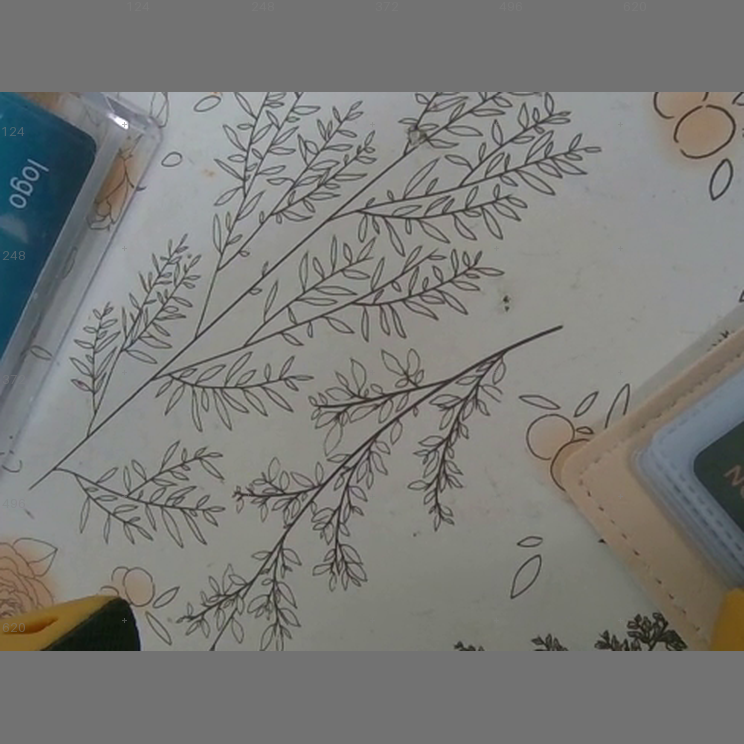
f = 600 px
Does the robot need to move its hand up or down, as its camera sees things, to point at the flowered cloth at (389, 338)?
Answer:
Going by the hand-eye camera, the hand must shift toward the flowered cloth at (389, 338) up.
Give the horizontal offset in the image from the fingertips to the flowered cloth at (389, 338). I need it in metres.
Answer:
Lining my fingers up with the flowered cloth at (389, 338) takes a sideways move of 0.007 m left.
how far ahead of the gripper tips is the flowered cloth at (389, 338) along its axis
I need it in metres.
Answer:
The along-axis distance from the fingertips to the flowered cloth at (389, 338) works out to 0.045 m.
